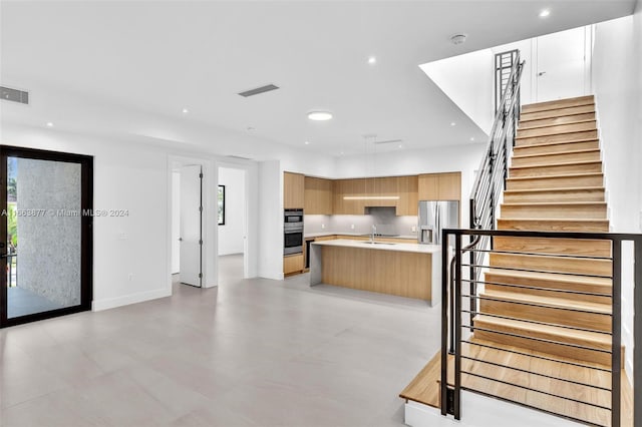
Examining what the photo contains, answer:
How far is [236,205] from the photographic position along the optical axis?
39.9 ft

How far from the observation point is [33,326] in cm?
461

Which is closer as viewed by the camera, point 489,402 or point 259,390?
point 489,402

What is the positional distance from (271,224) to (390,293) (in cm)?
300

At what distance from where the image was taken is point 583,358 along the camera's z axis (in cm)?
271

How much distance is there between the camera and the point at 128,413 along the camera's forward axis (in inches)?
103

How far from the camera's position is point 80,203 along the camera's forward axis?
17.1 feet

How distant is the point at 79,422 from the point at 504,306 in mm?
3478

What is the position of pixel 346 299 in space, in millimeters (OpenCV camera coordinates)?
(430, 1441, 6000)

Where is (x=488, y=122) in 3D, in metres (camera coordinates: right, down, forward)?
(2.92, -1.59, 6.24)

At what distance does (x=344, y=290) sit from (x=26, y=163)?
520cm

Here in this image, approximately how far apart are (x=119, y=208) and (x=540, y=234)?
5.65 m

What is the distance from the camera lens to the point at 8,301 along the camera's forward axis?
461 centimetres

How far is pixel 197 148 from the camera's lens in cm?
627

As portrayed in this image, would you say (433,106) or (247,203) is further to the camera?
(247,203)

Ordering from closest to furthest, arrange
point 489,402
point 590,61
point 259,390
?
point 489,402, point 259,390, point 590,61

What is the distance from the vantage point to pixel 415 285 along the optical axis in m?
6.09

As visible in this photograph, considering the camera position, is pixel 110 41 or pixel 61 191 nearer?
pixel 110 41

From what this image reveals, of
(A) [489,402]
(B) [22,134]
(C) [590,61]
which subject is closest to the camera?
(A) [489,402]

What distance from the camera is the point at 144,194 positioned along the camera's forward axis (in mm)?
5879

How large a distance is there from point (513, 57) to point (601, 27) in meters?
2.04

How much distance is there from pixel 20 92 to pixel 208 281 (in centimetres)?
413

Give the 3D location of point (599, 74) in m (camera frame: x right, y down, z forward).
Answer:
(3.77, -1.88, 4.84)
